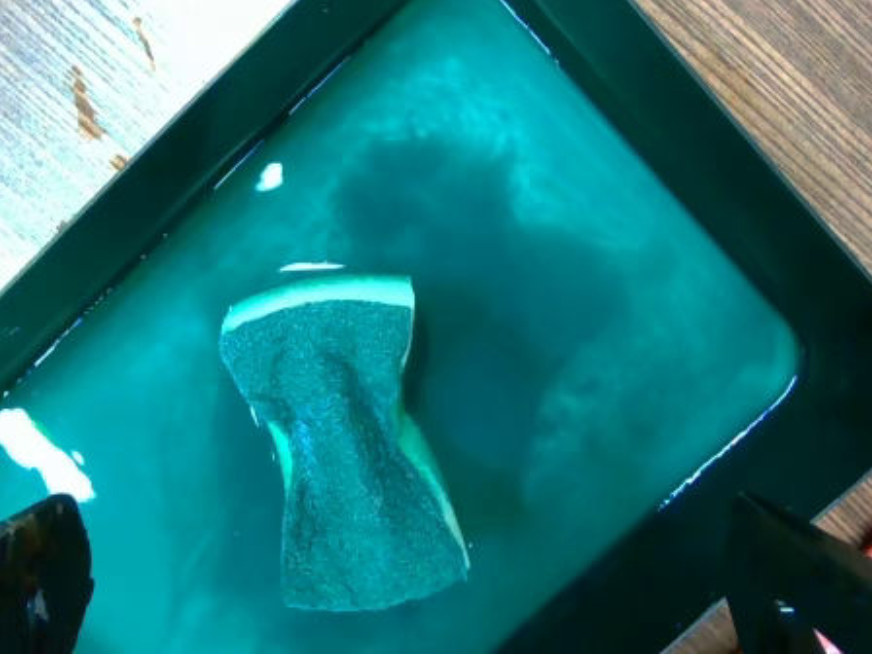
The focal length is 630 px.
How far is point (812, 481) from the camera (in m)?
0.172
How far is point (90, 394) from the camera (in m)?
0.198
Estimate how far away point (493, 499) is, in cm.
20.2
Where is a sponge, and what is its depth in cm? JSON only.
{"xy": [349, 442], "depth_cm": 17.1}
